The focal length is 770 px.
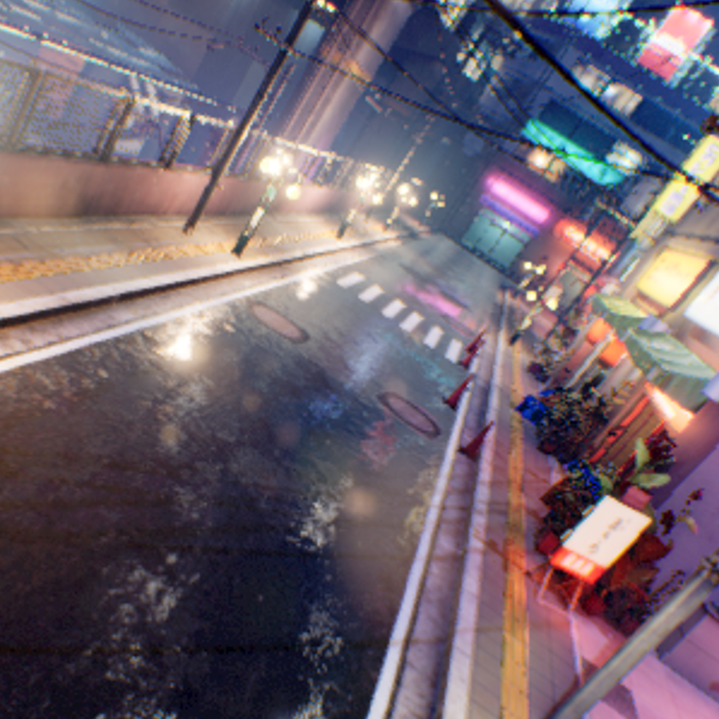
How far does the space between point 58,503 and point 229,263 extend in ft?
33.7

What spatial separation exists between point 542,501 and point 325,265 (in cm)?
1121

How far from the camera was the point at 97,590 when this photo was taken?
5.97 metres

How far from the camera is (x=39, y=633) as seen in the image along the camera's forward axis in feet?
17.2

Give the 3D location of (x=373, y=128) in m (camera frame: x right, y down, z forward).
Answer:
(0.49, -11.78, 41.10)

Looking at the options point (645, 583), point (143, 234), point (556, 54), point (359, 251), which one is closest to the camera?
point (645, 583)

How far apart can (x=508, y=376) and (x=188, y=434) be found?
15927mm

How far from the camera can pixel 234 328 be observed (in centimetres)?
1360

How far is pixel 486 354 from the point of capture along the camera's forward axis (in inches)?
1027

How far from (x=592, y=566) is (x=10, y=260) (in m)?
8.87

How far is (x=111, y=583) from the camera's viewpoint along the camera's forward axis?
615cm

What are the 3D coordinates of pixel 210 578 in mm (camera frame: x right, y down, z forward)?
(-1425, 2075, 7019)

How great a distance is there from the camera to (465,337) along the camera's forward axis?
26562 millimetres

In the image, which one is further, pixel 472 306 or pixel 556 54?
pixel 556 54

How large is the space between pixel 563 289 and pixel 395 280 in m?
37.8

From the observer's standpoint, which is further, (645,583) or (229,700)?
(645,583)

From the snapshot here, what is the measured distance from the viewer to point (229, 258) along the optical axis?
1668cm

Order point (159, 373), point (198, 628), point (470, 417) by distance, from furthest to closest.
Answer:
point (470, 417) → point (159, 373) → point (198, 628)

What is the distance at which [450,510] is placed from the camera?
39.8 ft

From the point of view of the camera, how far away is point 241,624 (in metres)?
6.73

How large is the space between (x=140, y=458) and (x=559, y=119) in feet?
185

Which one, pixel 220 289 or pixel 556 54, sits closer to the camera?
pixel 220 289

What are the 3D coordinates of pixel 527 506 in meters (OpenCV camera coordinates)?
(2.90, 2.64, 13.94)
